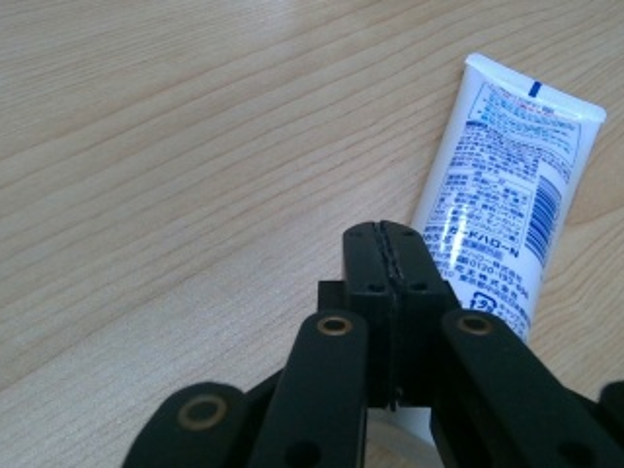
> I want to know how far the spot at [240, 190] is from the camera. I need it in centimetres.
15.4
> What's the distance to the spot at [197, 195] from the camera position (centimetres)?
15.2
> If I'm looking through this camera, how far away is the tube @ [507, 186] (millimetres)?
133
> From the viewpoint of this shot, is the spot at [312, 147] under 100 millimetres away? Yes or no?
no
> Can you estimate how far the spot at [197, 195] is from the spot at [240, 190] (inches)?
0.6
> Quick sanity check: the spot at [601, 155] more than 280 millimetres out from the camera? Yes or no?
no
